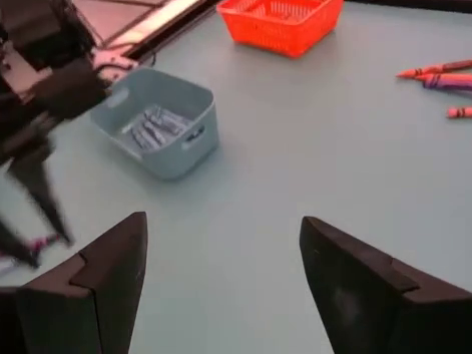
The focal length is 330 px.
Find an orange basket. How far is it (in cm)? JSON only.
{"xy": [280, 22], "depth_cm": 41.5}
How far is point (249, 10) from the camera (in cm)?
52.1
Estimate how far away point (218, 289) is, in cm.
26.9
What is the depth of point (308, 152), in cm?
33.7
